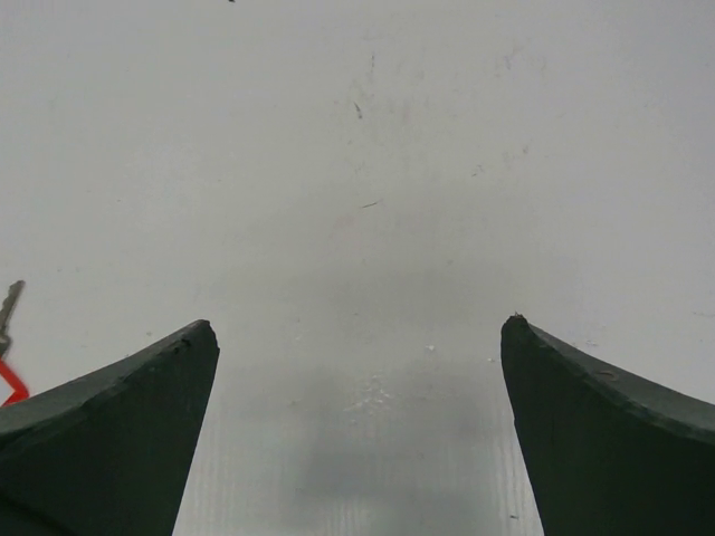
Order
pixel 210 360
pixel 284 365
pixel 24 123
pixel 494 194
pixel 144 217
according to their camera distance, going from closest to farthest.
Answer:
pixel 210 360
pixel 284 365
pixel 494 194
pixel 144 217
pixel 24 123

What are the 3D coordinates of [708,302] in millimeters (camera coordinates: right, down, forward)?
(179, 17, 242)

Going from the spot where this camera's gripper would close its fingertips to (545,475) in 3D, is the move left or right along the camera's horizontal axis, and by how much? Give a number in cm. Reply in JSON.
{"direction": "right", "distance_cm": 4.5}

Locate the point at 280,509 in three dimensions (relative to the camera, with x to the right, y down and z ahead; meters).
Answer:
(-0.037, 0.115, 0.228)

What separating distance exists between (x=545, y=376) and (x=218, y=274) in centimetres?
20.9

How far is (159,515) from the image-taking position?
0.11 m

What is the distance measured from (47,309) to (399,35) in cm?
28.6

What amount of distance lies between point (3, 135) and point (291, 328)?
25.9cm

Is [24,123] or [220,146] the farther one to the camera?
[24,123]

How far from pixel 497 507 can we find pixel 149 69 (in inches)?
14.02

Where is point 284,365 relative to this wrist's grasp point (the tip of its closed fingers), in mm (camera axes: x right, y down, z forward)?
(-39, 32, 105)

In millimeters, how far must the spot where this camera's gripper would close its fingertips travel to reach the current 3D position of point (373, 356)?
105

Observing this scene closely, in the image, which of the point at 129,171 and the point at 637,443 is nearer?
the point at 637,443

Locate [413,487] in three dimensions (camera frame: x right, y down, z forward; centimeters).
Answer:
(2.6, 10.3, 22.5)

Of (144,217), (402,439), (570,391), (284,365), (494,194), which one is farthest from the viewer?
(144,217)

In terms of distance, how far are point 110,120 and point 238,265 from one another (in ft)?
0.50

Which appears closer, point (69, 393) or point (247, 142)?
point (69, 393)

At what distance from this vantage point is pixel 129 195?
30.7 centimetres

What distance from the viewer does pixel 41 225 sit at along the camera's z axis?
306mm

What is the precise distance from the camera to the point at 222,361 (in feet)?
0.85

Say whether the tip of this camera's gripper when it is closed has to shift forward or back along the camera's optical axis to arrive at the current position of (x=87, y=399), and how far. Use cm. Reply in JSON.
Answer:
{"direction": "back", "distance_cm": 6.4}

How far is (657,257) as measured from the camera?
0.834 feet

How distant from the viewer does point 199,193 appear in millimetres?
302

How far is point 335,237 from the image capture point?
0.918ft

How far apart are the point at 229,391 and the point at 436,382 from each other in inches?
4.23

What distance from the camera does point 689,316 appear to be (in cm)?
24.1

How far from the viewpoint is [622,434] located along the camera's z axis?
0.260ft
